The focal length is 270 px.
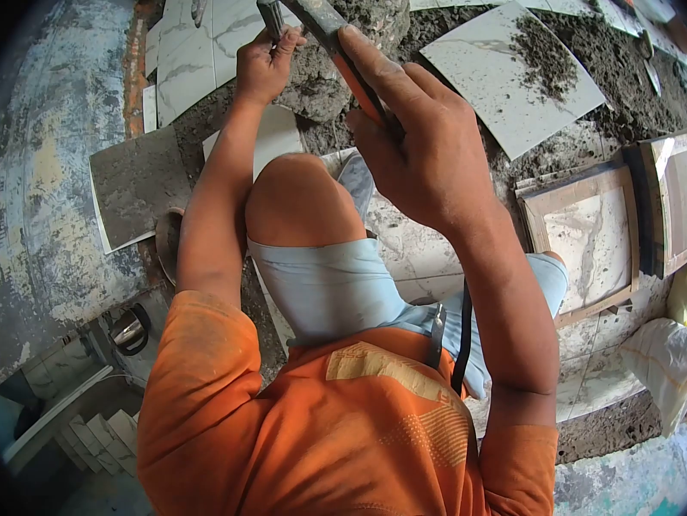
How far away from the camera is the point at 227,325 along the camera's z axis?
25.6 cm

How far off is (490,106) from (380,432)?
0.721 metres

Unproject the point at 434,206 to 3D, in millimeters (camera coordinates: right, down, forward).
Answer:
(58, -34, 162)

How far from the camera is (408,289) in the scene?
76.4 centimetres

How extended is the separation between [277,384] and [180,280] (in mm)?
174

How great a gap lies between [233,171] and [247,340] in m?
0.210

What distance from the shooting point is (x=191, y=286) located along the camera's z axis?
0.269 m

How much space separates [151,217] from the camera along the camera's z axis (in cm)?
84.9

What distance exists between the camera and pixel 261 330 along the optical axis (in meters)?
1.072

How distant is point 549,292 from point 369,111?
52.0cm

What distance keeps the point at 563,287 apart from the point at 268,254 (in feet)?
1.983

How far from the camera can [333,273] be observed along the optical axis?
31.6 cm

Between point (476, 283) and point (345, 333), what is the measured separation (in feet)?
0.829

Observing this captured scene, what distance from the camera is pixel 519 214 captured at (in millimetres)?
589

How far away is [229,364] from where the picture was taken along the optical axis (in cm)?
23.3

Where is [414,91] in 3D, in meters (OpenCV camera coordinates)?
(0.039, -0.095, 0.125)

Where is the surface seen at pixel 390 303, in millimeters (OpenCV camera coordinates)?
(80, 79, 449)

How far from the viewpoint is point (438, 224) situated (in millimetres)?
176
